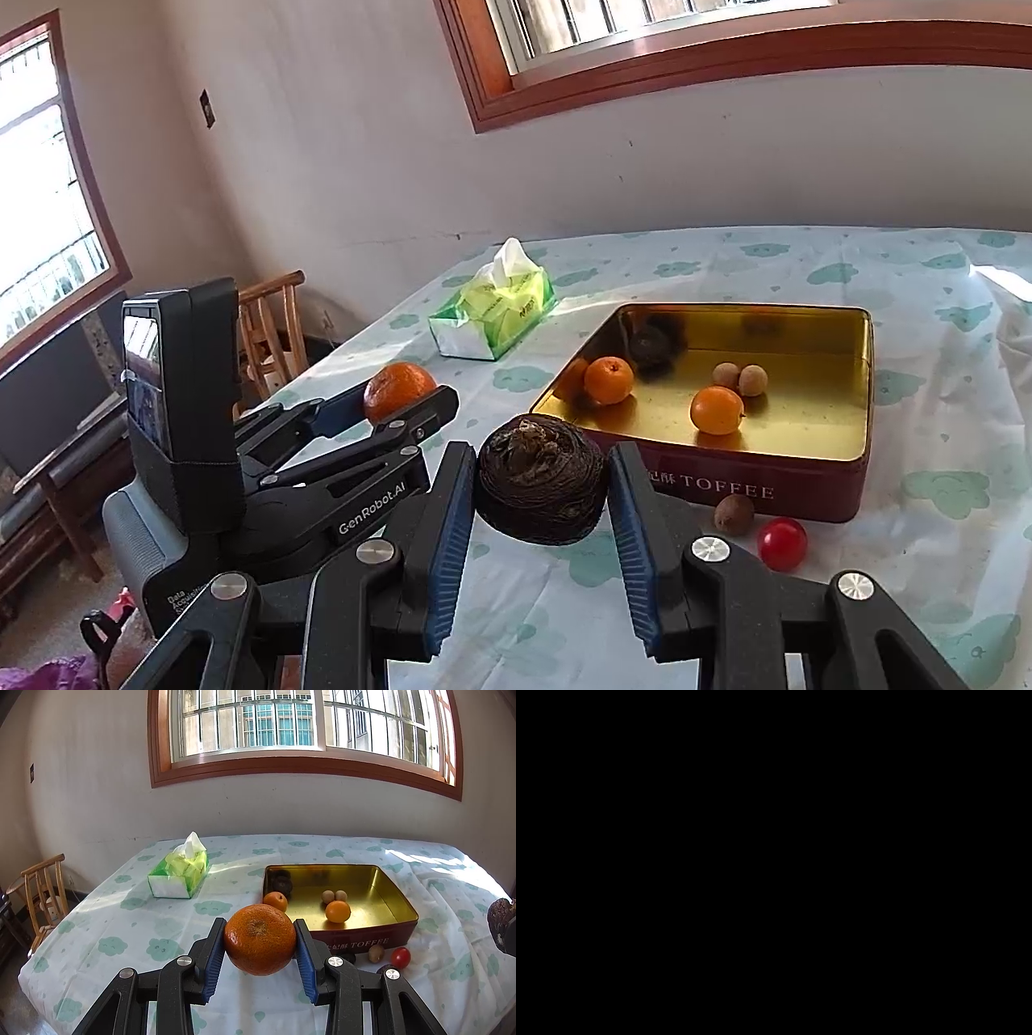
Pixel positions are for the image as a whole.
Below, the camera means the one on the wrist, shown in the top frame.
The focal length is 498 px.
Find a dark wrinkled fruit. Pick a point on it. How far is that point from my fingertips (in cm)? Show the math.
Where the fingertips would meet: pixel (546, 467), depth ≈ 12.9 cm
Dark wrinkled fruit: pixel (542, 491), depth ≈ 10.9 cm
Forward = object depth - fingertip depth = 10.9 - 12.9 = -2.0 cm
Right of the fingertips ≈ -0.1 cm
Down from the fingertips ≈ 0.0 cm
Distance = √(forward² + right² + down²) = √((-2.0)² + (-0.1)² + 0.0²) = 2.0 cm
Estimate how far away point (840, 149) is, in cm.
63.2
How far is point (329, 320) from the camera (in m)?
2.12
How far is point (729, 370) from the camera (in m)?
0.38
